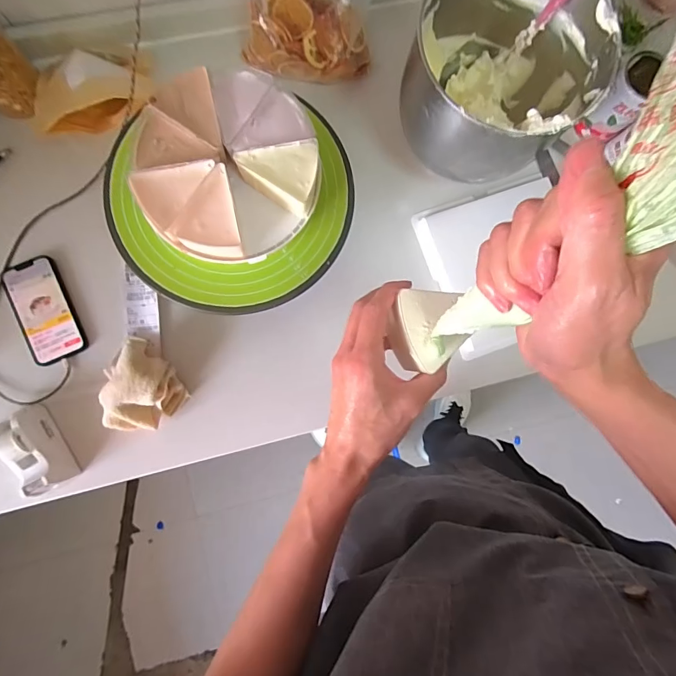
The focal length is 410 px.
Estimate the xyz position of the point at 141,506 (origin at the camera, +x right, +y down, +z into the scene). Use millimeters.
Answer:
(-624, 536, 1311)

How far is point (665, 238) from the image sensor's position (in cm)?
18.2

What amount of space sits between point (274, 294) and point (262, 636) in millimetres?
337

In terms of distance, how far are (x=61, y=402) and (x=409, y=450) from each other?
106.8 centimetres

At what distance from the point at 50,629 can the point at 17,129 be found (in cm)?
147.2

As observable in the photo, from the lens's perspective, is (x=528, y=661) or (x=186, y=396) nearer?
(x=528, y=661)

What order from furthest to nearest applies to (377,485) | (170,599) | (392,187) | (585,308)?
1. (170,599)
2. (392,187)
3. (377,485)
4. (585,308)

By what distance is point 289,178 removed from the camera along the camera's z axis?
44.2cm

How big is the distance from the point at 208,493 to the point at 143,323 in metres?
0.90

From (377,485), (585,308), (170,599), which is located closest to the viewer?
(585,308)

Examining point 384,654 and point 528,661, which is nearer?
point 528,661

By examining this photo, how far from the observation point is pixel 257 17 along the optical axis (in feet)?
1.83

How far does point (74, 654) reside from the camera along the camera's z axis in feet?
4.35

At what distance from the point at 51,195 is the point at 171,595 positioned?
122.6cm

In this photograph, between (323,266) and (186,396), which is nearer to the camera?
(323,266)

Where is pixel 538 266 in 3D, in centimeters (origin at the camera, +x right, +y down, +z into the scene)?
(10.1, -3.6, 20.8)

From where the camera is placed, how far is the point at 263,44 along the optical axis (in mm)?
587

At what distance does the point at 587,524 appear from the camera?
1.371ft

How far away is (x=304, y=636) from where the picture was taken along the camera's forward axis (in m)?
0.31

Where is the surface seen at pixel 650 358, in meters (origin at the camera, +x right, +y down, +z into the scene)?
(1.142, 0.074, 1.504)

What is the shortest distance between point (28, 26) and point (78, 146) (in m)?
0.20

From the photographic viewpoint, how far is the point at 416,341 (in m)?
0.33

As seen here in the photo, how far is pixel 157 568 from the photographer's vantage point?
1305mm
